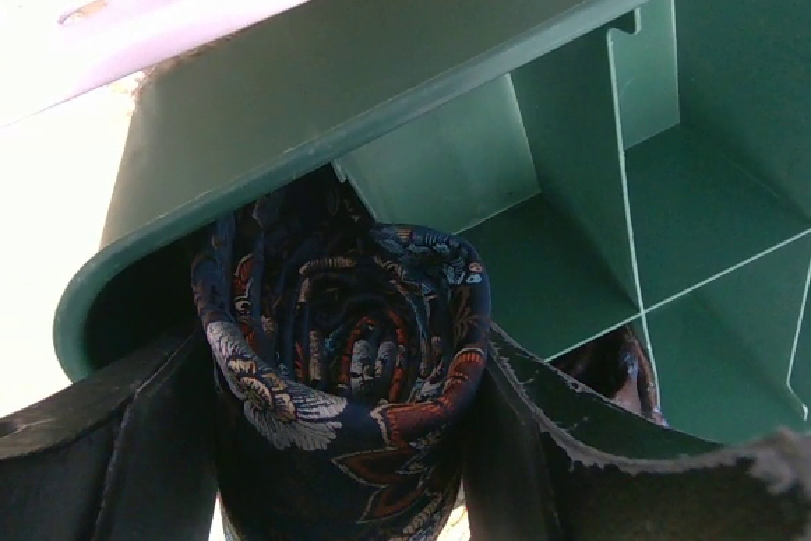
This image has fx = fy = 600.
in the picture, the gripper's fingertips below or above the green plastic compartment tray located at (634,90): below
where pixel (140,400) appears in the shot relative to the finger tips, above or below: below
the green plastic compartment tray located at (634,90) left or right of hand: right
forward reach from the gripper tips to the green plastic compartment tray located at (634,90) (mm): 90
